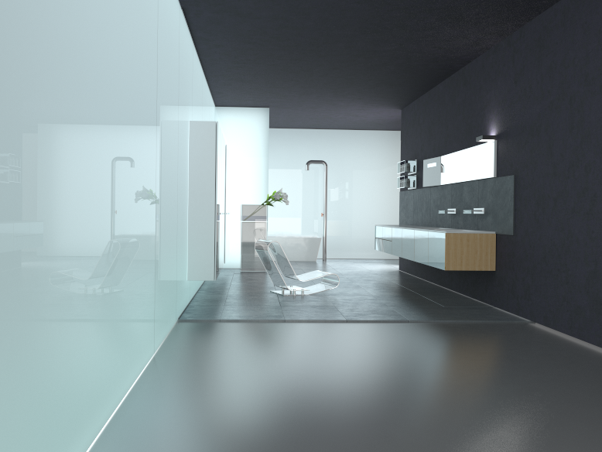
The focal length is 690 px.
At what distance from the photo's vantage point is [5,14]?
242cm

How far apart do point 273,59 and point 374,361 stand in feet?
20.6

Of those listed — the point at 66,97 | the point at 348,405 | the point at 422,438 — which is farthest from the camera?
the point at 348,405

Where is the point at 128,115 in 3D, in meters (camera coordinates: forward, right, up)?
(4.84, -1.23, 0.78)

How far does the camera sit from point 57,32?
3068 millimetres

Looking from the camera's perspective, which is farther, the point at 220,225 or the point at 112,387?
the point at 220,225

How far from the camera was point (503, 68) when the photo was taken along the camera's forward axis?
31.7 ft

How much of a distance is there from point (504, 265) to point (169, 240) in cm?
477

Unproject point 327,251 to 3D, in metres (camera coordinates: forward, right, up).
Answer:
(20.02, 0.78, -0.76)

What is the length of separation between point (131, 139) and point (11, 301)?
2.64 meters

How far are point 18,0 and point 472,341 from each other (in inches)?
232

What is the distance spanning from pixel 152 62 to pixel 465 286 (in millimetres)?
7053

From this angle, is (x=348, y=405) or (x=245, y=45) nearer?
(x=348, y=405)

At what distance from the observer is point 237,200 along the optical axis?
15982 mm

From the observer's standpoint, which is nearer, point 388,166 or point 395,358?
point 395,358

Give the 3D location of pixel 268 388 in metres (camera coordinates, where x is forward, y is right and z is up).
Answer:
(5.19, -0.25, -1.23)

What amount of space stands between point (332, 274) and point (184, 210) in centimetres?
324

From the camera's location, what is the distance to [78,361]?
3.53 meters

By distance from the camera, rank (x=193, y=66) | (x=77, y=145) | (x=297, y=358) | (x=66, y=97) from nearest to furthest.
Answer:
1. (x=66, y=97)
2. (x=77, y=145)
3. (x=297, y=358)
4. (x=193, y=66)

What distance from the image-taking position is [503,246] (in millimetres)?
9584

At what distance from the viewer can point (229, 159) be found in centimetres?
1447

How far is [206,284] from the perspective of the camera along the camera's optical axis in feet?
40.8

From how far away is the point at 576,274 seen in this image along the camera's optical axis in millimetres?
7438
